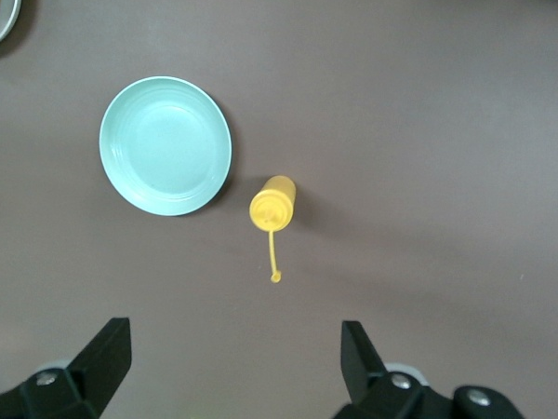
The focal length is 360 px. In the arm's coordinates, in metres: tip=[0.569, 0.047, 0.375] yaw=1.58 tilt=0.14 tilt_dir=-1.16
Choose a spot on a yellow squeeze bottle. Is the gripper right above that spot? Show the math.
Yellow squeeze bottle: at (272, 204)
Going straight down, the gripper lands at: (278, 215)
Gap right in the picture ≈ -0.006 m
Gap up in the picture ≈ 0.012 m
Picture right, in the arm's axes = (cos(yaw), sin(yaw)) = (cos(1.58), sin(1.58)) = (-0.009, 1.000)
Picture up, in the arm's axes = (-sin(yaw), cos(yaw)) = (-1.000, -0.009)
Move = gap right × picture right + gap up × picture up = -0.006 × (-0.009, 1.000) + 0.012 × (-1.000, -0.009) = (-0.012, -0.006) m
Goal = tip + move = (0.569, 0.047) + (-0.012, -0.006) = (0.557, 0.041) m
Length of the move = √((-0.012)² + (-0.006)²) = 0.013 m
Lined up (within 0.02 m)? 0.013 < 0.02, so yes
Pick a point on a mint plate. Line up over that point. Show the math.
Mint plate: at (165, 145)
Going straight down, the gripper lands at: (278, 215)
Gap right in the picture ≈ -0.179 m
Gap up in the picture ≈ 0.073 m
Picture right, in the arm's axes = (cos(yaw), sin(yaw)) = (cos(1.58), sin(1.58)) = (-0.009, 1.000)
Picture up, in the arm's axes = (-sin(yaw), cos(yaw)) = (-1.000, -0.009)
Move = gap right × picture right + gap up × picture up = -0.179 × (-0.009, 1.000) + 0.073 × (-1.000, -0.009) = (-0.071, -0.180) m
Goal = tip + move = (0.569, 0.047) + (-0.071, -0.180) = (0.498, -0.133) m
Length of the move = √((-0.071)² + (-0.180)²) = 0.193 m
Lined up before moving (within 0.02 m)? 0.193 ≥ 0.02, so no
